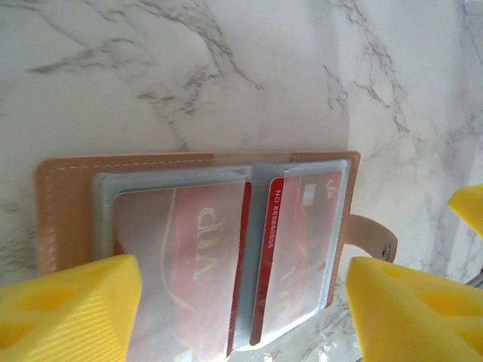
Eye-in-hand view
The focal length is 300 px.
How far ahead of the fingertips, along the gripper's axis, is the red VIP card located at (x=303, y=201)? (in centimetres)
~4.8cm

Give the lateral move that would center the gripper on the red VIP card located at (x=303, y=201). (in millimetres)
right by 28mm

